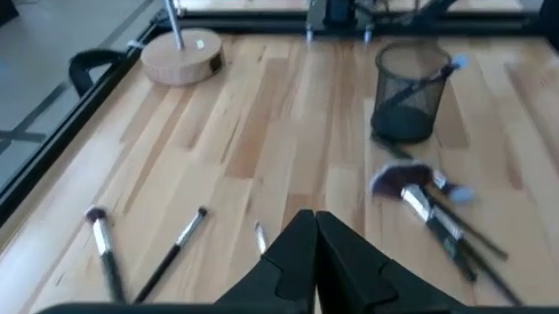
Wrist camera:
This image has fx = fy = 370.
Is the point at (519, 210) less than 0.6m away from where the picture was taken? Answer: yes
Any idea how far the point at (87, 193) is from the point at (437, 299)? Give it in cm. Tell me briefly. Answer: The point at (87, 193) and the point at (437, 299) sit about 47.2cm from each other.
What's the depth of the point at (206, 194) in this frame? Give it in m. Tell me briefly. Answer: From the lens, the point at (206, 194) is about 0.438m away.
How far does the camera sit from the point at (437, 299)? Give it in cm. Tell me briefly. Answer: The camera sees the point at (437, 299) at a depth of 5.9cm.
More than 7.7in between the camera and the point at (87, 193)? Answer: yes
